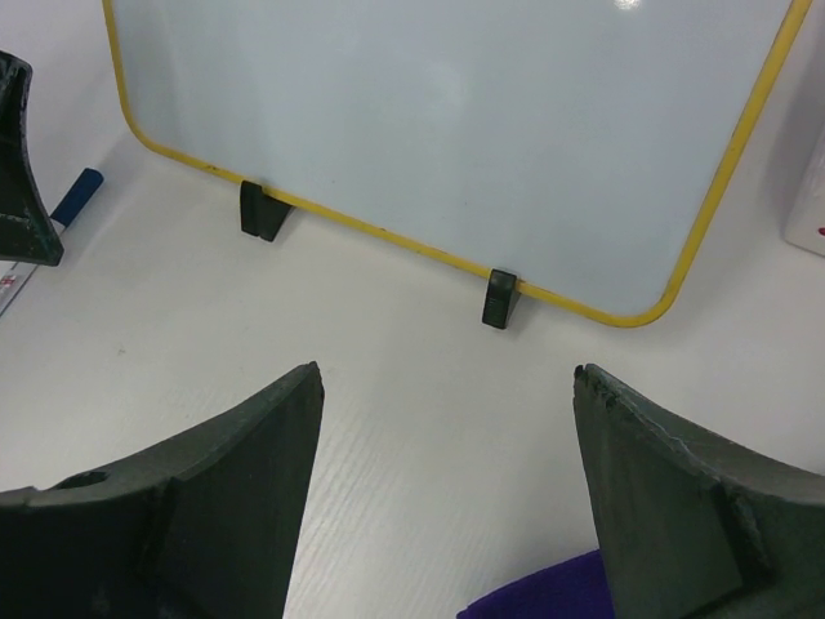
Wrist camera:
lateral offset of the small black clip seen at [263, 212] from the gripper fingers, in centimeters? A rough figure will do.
Left: 11 cm.

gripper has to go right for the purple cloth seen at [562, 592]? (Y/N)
Y.

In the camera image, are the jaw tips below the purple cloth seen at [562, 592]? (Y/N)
N.

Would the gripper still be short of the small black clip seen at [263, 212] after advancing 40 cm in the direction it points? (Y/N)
N.

